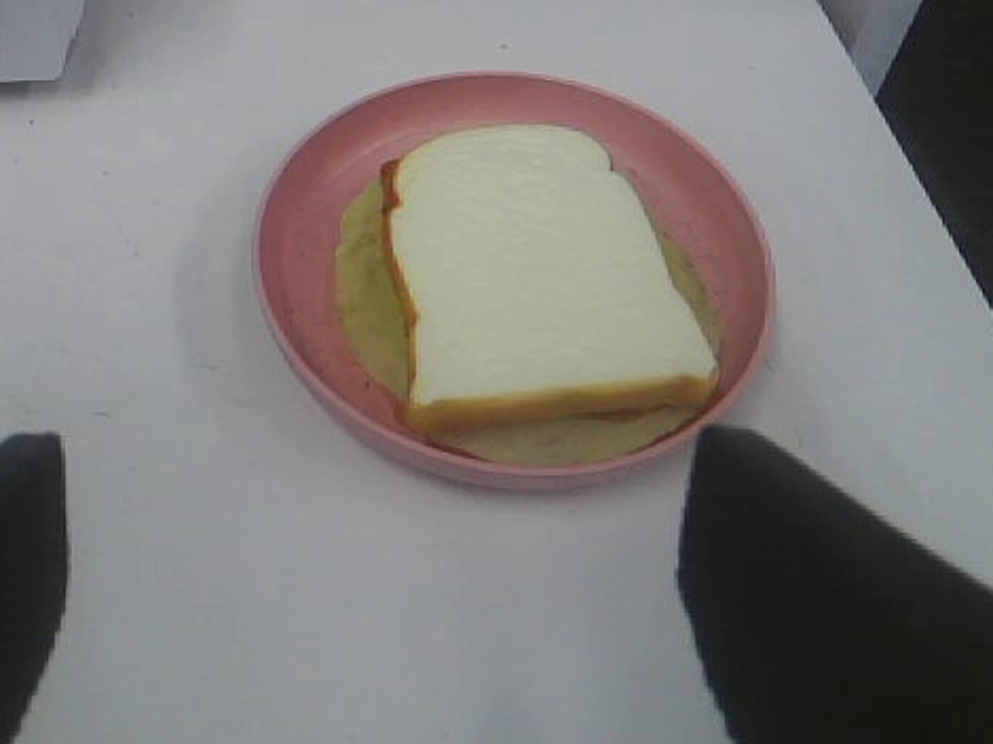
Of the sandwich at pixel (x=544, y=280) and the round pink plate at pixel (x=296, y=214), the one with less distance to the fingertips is the sandwich.
